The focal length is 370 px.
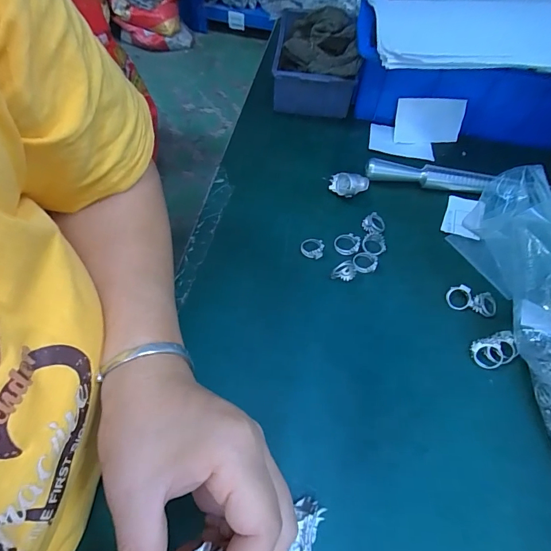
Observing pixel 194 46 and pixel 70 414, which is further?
pixel 194 46

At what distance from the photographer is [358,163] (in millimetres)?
408

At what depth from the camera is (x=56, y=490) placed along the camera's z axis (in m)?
0.18

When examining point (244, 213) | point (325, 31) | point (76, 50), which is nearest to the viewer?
point (76, 50)

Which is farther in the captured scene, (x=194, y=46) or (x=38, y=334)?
(x=194, y=46)

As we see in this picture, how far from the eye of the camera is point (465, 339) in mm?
313

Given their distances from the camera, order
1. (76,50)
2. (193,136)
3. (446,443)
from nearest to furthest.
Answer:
(76,50) → (446,443) → (193,136)

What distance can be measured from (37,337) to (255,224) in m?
0.23

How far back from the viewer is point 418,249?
0.35 meters

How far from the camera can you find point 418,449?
0.881 ft

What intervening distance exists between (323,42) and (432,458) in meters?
0.44

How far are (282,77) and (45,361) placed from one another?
36.4cm

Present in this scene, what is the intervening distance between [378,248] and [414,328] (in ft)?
0.27

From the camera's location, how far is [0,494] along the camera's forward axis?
15.9 cm

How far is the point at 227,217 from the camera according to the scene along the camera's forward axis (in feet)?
1.22

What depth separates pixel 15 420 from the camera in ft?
0.52

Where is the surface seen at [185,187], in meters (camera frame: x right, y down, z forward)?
(-0.333, -0.327, 1.385)

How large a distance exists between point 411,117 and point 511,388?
0.973ft

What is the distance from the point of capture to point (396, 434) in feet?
0.90

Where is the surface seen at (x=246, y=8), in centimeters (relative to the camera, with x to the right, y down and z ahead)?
(-14.4, -132.7, 185.3)

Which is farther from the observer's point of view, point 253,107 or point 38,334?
point 253,107

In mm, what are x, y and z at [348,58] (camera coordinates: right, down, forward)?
(78, -232, 399)

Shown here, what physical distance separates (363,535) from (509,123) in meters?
0.43
